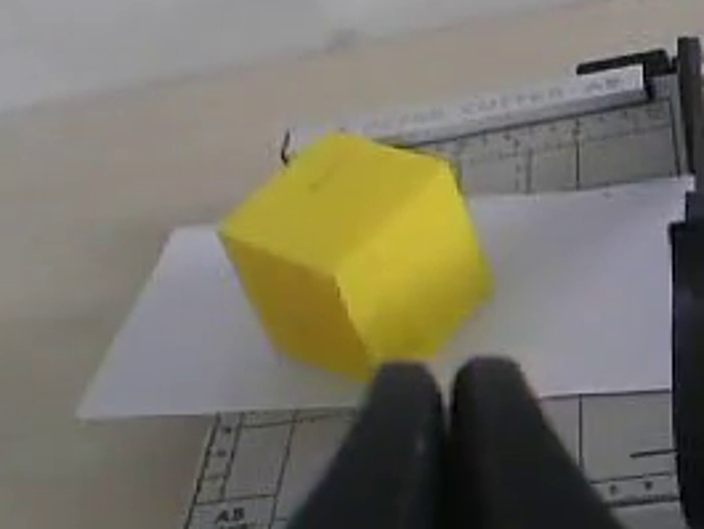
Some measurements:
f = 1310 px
Query: Distance between the point at 694,216 and the point at 86,200 please
Report lengths in mm.
Result: 416 mm
Query: Could you work out the distance between the point at 70,410 and the point at 386,445? Report lengths in mm.
Result: 495 mm
Query: Compared with the point at 285,386, is the point at 86,200 closer to the camera?
Result: no
Query: distance camera the point at 70,410
Report lengths in mm.
Result: 577 mm
Query: Please report the distance between the lens and the point at 694,216. Report lengths in mm.
Result: 360 mm
Query: Between the point at 333,421 and the point at 285,386, how far is it? Report lengths in mm.
Result: 29 mm
Query: Give me the range from the camera to the point at 333,421. Report lengths in mm.
Result: 464 mm
Query: What depth would a depth sensor at the camera report for the point at 317,307? Report lengths in mm.
Result: 446 mm
